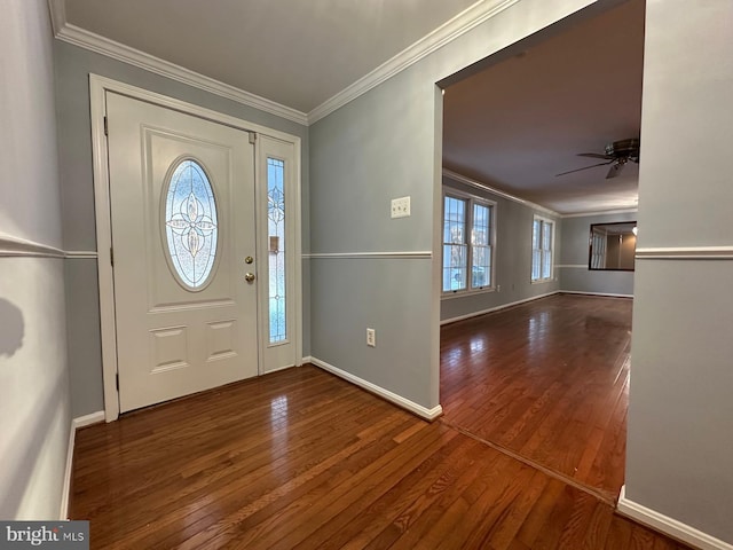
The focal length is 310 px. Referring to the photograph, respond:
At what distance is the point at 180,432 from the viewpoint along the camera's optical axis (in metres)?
1.80

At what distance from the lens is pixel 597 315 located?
5527 millimetres

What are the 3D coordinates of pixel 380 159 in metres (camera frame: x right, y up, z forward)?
(0.10, 0.81, 2.18)

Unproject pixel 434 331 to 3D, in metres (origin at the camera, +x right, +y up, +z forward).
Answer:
(0.43, -0.36, 1.95)

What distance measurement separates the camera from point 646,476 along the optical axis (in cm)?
120

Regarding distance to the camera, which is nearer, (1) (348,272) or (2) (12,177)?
(2) (12,177)

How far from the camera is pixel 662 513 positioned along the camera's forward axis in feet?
3.84

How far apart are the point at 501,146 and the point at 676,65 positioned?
2702 mm

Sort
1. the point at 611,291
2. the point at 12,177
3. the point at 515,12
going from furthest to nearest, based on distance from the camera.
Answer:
the point at 611,291 > the point at 515,12 > the point at 12,177

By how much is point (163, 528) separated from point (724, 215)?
7.46 ft

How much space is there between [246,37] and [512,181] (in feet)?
15.2

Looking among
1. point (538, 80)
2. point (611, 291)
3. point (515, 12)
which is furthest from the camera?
point (611, 291)

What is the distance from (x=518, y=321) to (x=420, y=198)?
13.0 ft

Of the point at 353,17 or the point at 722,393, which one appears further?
the point at 353,17

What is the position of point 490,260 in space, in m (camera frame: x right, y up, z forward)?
(2.32, 0.27, 5.77)

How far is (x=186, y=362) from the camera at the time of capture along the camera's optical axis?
2.22 m

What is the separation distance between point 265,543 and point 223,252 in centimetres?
182

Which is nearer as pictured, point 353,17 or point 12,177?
point 12,177

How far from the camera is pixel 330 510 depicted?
4.16 feet

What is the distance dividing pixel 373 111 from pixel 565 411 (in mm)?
2450

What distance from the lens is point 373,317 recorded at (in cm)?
232

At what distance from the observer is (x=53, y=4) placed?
1.51 m

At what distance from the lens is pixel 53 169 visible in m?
1.47
